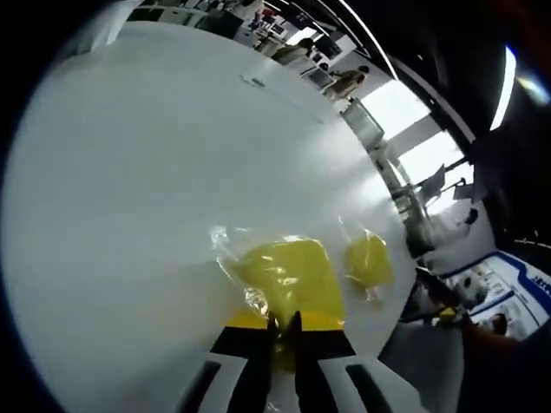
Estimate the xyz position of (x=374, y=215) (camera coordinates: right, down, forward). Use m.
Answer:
(0.233, 0.018, 0.390)

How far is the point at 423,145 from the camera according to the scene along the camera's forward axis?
2.330 meters

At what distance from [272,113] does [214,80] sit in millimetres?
112

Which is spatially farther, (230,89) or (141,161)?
(230,89)

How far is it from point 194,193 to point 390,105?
13.227ft

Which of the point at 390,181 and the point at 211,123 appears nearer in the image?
the point at 211,123

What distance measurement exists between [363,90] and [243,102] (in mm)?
4245

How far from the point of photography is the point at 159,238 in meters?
0.106

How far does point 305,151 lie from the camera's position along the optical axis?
288 millimetres

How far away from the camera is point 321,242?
8.34 inches

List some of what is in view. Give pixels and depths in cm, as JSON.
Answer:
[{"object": "wrapped yellow block", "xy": [288, 277], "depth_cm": 11.3}, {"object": "rounder block", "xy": [369, 261], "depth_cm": 22.3}, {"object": "white tabletop", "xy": [154, 173], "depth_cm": 12.0}]

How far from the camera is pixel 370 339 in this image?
0.644 ft

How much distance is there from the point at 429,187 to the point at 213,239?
3.248 ft

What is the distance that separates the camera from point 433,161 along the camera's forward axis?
7.235ft

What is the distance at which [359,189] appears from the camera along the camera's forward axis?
1.262 feet

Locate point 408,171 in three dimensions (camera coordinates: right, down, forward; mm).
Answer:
(2299, -666, 2560)

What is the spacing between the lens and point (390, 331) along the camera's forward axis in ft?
0.805
